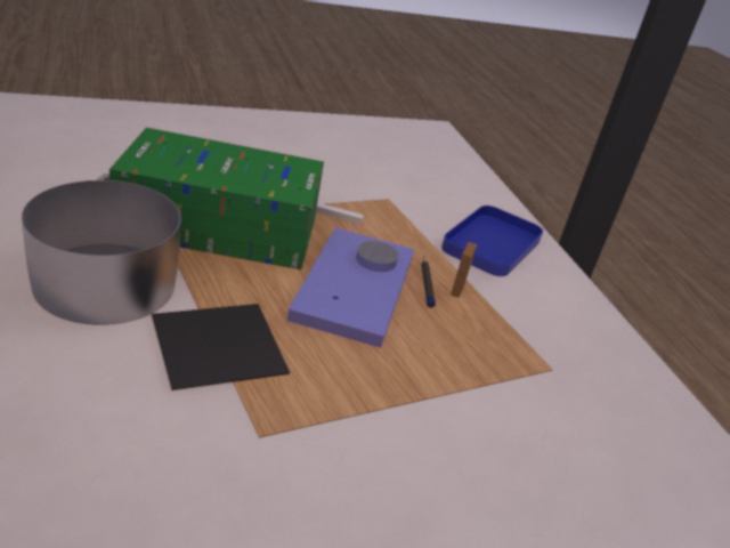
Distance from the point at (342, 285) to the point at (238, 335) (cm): 11.8
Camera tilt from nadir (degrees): 57
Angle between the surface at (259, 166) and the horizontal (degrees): 0
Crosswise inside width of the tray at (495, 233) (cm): 8.0
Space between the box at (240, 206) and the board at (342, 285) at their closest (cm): 1.2
